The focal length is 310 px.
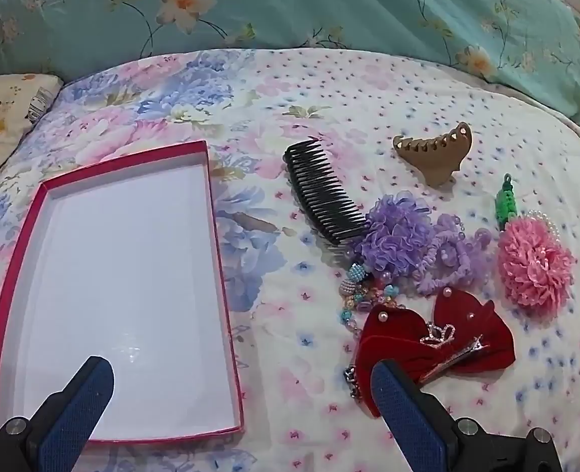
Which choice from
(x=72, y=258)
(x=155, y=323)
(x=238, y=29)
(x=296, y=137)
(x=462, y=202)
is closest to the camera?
(x=155, y=323)

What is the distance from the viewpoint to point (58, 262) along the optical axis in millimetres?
242

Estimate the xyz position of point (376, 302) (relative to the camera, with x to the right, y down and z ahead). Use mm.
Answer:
(69, 51, 237)

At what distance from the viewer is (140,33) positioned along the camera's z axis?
16.90 inches

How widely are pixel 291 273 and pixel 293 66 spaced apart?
0.38 metres

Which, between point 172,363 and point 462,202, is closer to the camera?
point 172,363

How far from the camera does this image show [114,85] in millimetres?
444

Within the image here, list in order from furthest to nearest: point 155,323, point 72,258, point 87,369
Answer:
point 72,258 > point 155,323 > point 87,369

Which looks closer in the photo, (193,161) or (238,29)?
(193,161)

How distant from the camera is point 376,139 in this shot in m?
0.39

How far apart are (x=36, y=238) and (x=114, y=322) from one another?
6.20 inches

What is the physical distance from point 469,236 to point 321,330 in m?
0.17

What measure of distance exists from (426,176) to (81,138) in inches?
18.84

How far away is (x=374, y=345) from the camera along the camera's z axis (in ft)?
0.66

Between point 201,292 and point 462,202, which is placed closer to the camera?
point 201,292

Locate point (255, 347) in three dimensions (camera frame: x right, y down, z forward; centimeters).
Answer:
(-2.3, 7.9, 20.9)

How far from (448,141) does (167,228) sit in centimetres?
29.5

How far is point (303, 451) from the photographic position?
165 mm

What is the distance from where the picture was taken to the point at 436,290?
0.24 metres

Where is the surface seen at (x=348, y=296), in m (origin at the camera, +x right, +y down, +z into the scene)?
(0.048, 0.048, 0.245)

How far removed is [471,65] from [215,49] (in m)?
0.50

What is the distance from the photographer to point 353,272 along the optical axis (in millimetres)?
244

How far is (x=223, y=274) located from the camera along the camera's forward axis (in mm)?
222
